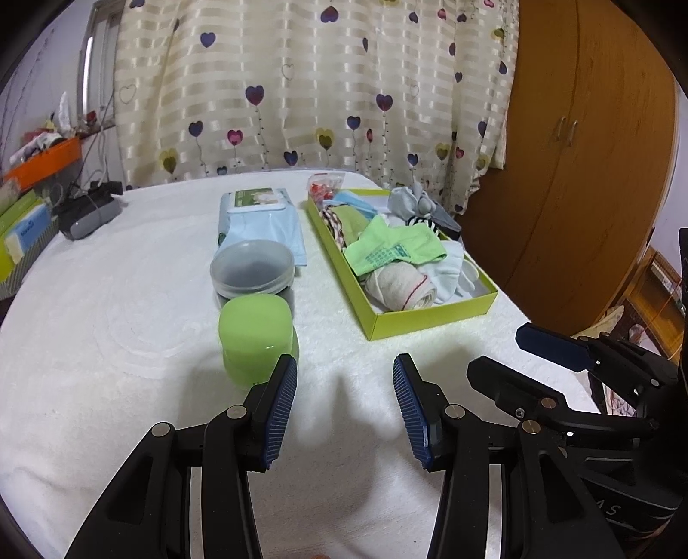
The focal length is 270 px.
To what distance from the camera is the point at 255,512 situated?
0.372 ft

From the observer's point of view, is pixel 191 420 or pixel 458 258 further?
pixel 458 258

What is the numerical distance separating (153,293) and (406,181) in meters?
0.930

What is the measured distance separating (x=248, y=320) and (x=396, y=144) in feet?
2.987

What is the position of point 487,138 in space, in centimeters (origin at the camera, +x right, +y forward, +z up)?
(54.8, 77.7, 58.6)

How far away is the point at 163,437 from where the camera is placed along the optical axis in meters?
0.059

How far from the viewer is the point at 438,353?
228mm

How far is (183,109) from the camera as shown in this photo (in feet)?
1.563

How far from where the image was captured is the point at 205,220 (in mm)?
365

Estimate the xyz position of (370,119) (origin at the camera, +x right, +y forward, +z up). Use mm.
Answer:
(90, 746, 573)

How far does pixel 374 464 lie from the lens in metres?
0.149

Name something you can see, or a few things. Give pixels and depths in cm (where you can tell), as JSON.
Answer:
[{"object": "green jar", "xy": [256, 340], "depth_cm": 14.8}, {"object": "bench", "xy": [108, 366]}]

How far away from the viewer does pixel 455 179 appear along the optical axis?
939 mm

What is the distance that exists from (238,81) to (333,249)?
2.140ft

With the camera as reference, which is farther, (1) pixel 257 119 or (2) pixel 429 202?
(1) pixel 257 119

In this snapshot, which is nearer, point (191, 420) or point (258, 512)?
point (258, 512)

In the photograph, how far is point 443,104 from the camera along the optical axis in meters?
0.743

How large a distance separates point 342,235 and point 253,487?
25.5cm
